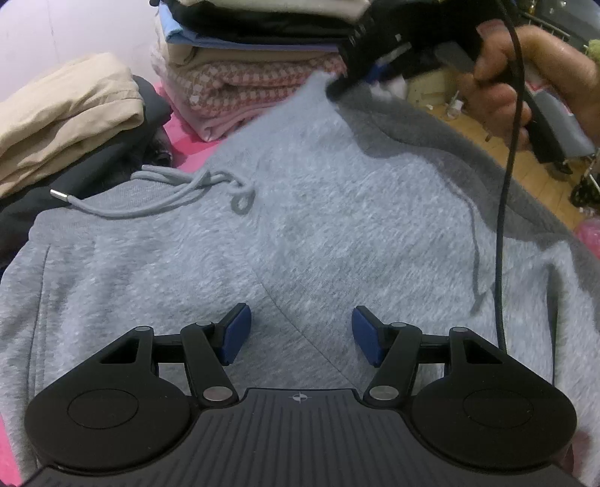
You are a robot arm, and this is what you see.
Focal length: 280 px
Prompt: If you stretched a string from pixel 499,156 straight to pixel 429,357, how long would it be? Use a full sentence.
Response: From pixel 499,156 to pixel 429,357 it is 1610 millimeters.

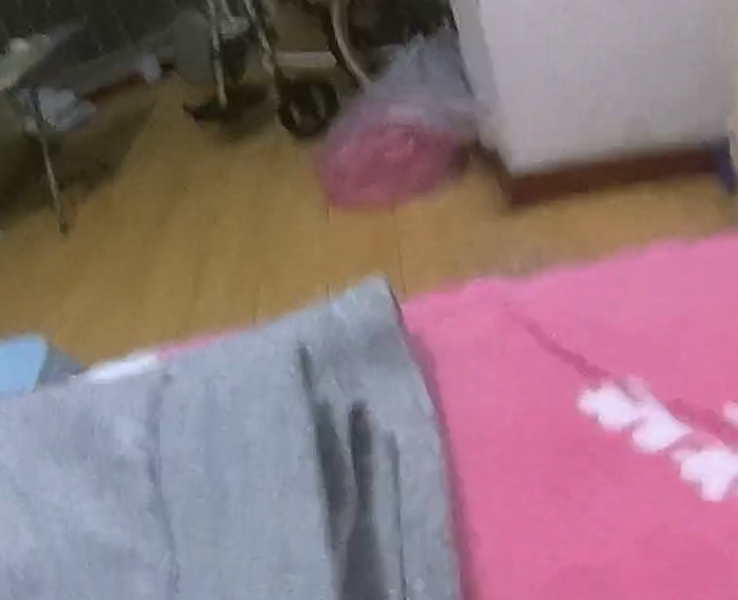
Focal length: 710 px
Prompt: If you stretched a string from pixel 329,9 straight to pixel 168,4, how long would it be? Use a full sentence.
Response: From pixel 329,9 to pixel 168,4 it is 1422 millimeters.

